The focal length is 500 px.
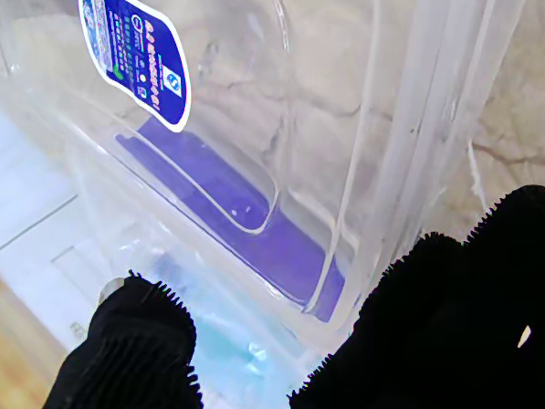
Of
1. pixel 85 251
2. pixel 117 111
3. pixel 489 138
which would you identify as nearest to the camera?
pixel 489 138

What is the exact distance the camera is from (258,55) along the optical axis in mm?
235

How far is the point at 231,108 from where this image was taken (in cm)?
27.6

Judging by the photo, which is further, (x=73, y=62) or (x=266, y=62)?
(x=73, y=62)

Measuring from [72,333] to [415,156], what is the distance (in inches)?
18.88

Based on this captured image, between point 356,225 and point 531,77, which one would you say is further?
point 356,225

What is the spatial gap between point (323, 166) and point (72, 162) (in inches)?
16.98

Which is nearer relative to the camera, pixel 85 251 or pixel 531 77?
pixel 531 77

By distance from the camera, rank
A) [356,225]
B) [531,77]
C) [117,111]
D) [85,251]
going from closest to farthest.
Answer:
1. [531,77]
2. [356,225]
3. [117,111]
4. [85,251]

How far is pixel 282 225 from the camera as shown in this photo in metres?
0.302

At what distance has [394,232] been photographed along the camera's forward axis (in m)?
0.238

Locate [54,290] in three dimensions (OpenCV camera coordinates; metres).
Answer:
(-0.238, 0.097, 0.589)

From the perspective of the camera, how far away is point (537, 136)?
0.483 feet

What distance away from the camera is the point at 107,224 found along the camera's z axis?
620 mm

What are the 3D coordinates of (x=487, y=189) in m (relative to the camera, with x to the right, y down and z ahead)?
(0.078, -0.006, 0.173)

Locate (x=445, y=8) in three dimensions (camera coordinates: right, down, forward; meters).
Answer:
(0.053, -0.060, 0.151)

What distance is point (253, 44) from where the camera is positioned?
9.17 inches

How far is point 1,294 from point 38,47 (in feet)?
0.912

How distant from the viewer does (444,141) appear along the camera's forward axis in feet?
0.582

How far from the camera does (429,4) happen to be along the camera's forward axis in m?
0.154

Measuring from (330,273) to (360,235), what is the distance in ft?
0.133

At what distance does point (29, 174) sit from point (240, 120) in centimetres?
47.7

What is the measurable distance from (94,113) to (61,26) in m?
0.075
